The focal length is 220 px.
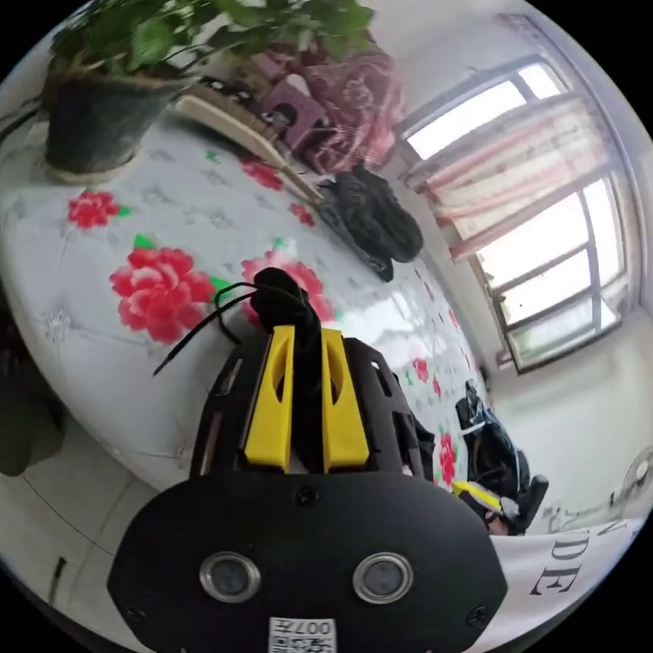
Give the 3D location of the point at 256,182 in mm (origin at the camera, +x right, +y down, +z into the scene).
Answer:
(-161, -342, 433)

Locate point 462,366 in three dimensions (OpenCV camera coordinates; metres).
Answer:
(0.969, 0.278, 1.359)

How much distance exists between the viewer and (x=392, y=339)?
631 mm

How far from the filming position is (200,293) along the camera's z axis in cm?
25.5

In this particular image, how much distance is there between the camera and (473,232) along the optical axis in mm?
1498

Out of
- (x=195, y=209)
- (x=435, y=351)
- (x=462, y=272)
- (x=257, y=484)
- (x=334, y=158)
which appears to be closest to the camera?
(x=257, y=484)

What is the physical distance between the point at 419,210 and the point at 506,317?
161.0 centimetres

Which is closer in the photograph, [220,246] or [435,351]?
[220,246]

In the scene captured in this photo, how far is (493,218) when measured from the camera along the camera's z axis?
1.367 metres

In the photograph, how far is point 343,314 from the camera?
1.575 ft

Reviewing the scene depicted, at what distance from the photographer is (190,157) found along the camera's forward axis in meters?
0.309

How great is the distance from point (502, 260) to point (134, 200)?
2.616 metres

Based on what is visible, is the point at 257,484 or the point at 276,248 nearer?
the point at 257,484

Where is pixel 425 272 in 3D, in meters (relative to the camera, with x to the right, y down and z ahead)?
(0.755, -0.406, 1.529)

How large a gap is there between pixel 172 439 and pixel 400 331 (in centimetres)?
67.1

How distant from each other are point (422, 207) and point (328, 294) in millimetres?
1611

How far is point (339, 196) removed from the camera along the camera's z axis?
56.4cm

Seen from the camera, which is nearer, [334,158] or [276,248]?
[276,248]

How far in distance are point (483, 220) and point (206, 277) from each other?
2.033 m

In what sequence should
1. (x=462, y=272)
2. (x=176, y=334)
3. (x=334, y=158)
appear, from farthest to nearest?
(x=462, y=272) > (x=334, y=158) > (x=176, y=334)

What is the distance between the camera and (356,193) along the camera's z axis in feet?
1.732

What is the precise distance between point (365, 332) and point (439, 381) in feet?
1.794

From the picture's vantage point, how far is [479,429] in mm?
912
